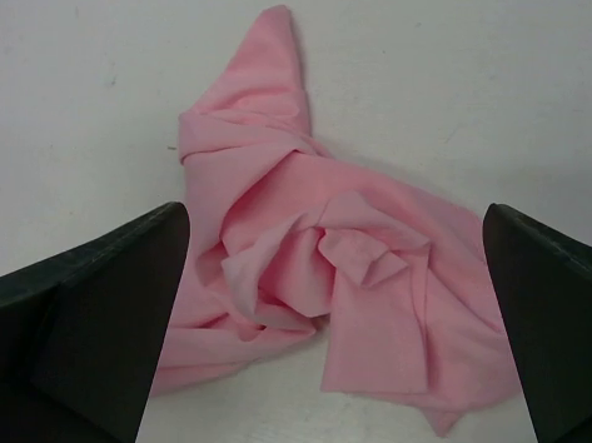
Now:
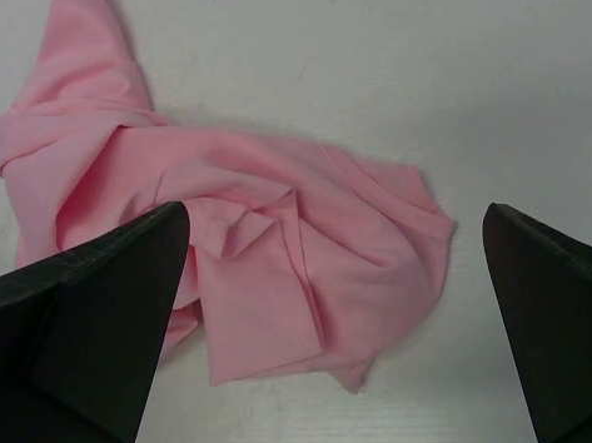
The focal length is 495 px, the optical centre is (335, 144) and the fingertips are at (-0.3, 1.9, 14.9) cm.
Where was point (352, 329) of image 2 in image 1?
[455, 379]
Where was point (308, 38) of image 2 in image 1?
[462, 106]
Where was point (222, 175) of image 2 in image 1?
[374, 215]
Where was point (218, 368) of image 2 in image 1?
[331, 377]
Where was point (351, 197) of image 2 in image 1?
[476, 260]
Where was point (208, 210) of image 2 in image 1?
[357, 243]
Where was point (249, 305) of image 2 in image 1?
[370, 332]
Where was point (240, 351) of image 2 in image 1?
[355, 369]
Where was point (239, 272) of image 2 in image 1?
[369, 301]
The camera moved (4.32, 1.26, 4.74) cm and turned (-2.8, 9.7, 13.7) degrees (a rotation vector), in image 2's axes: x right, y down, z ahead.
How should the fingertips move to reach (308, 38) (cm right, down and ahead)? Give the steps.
In image 1: (462, 106)
Lens distortion: small
Without the rotation = (462, 106) rotated by (2.8, -9.7, -13.7) degrees = (362, 64)
Parallax in x = 362 - 308 = 54 px
Pixels from centre = 362 - 335 = 27 px
Depth = (focal length * move right - pixels from centre * move ahead) / parallax = (495 * 4.32 - 27 * 4.74) / 54 = (2138.4 - 127.98) / 54 = 2010.42 / 54 = 37.2 cm
Right of the camera = (x - centre x) * depth / focal length = (308 - 335) * 37.2 / 495 = -2.0 cm
Down from the camera = (y - centre y) * depth / focal length = (38 - 144) * 37.2 / 495 = -8.0 cm
From the fingertips = (right, down, depth) - fingertips = (-2.0, -8.0, 37.2) - (-0.3, 1.9, 14.9) = (-1.7, -9.9, 22.3) cm
Between the fingers? no
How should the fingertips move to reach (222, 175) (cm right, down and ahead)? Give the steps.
In image 1: (374, 215)
Lens distortion: small
Without the rotation = (374, 215) rotated by (2.8, -9.7, -13.7) degrees = (304, 189)
Parallax in x = 304 - 222 = 82 px
Pixels from centre = 304 - 335 = -31 px
Depth = (focal length * move right - pixels from centre * move ahead) / parallax = (495 * 4.32 - (-31) * 4.74) / 82 = (2138.4 - (-146.94)) / 82 = 2285.34 / 82 = 27.9 cm
Right of the camera = (x - centre x) * depth / focal length = (222 - 335) * 27.9 / 495 = -6.4 cm
Down from the camera = (y - centre y) * depth / focal length = (175 - 144) * 27.9 / 495 = 1.7 cm
From the fingertips = (right, down, depth) - fingertips = (-6.4, 1.7, 27.9) - (-0.3, 1.9, 14.9) = (-6.1, -0.2, 13.0) cm
Between the fingers? no
